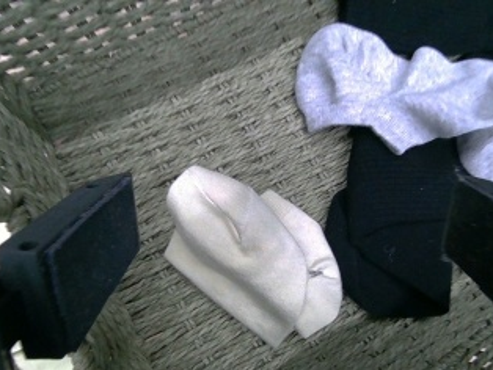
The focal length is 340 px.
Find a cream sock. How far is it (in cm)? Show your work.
Position in the image: (250, 253)
Opposite edges: (171, 187), (334, 317)
Size in pixels = sqrt((334 - 171)**2 + (317 - 187)**2) = 208 px
True size ~ 10.4 cm
Depth = focal length * true size / size in pixels = 340 * 10.4 / 208 = 17.0 cm
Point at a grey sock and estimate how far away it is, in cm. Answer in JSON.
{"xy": [409, 87], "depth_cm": 19.4}
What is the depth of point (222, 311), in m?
0.191
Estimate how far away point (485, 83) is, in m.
0.201
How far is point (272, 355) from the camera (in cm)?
19.0
